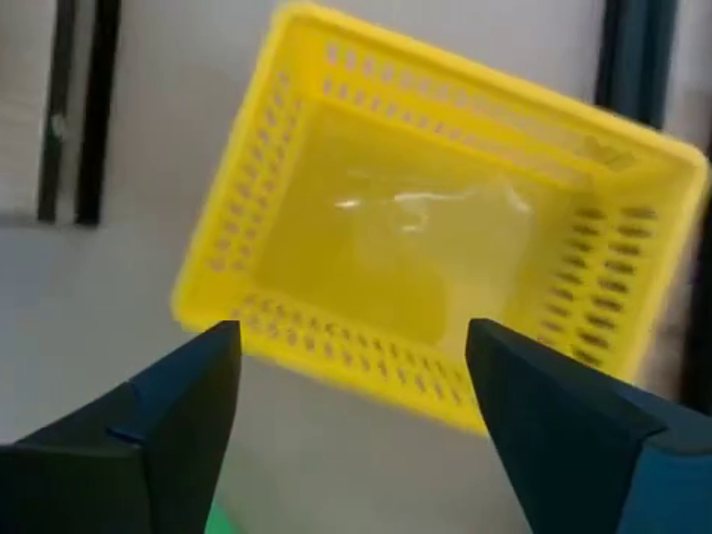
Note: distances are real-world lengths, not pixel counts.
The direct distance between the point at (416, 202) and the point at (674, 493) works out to 177 millimeters.
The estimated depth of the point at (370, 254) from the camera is 224 millimeters.
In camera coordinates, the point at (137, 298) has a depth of 216 millimeters.
